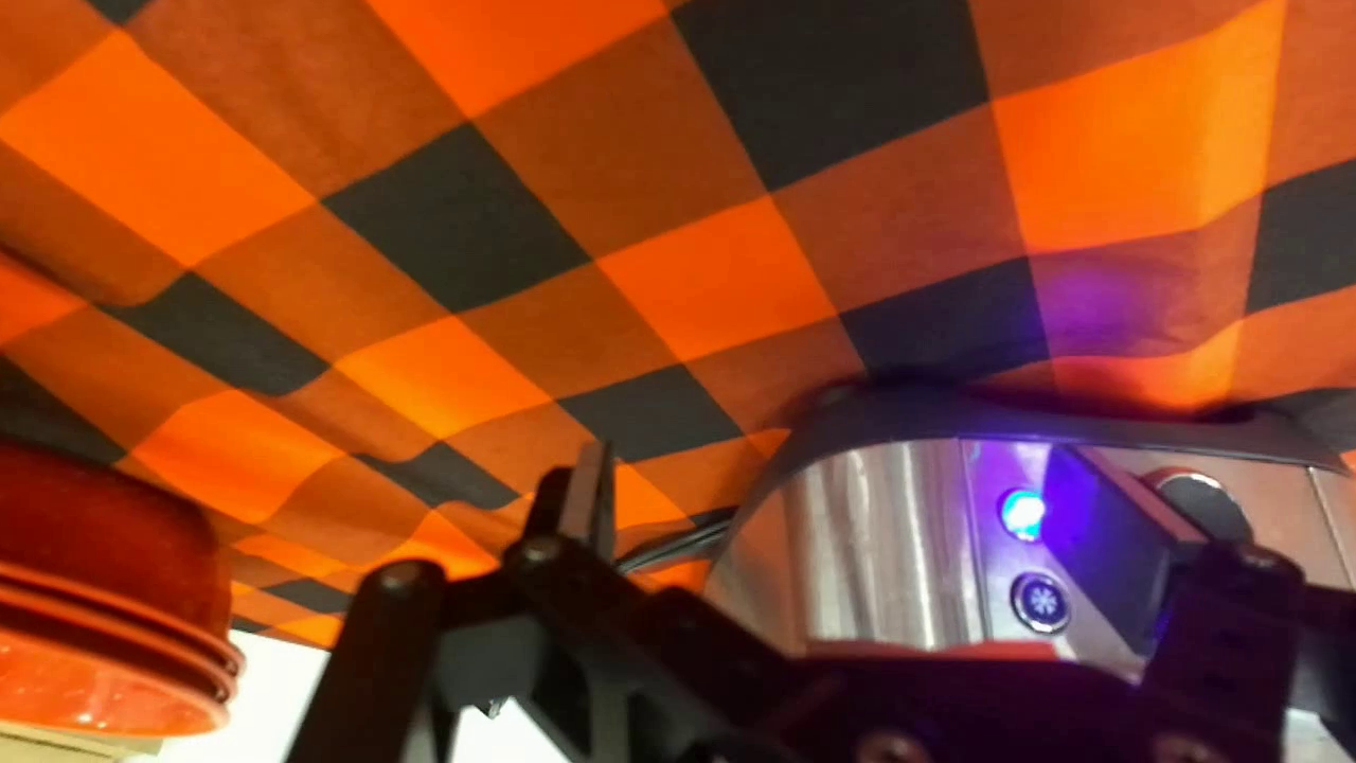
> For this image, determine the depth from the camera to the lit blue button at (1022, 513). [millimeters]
Around 158 mm.
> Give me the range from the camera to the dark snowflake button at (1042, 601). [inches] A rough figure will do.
Around 6 in.
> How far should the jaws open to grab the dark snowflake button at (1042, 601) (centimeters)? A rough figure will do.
1 cm wide.
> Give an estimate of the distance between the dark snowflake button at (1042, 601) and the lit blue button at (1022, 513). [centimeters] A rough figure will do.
They're about 2 cm apart.
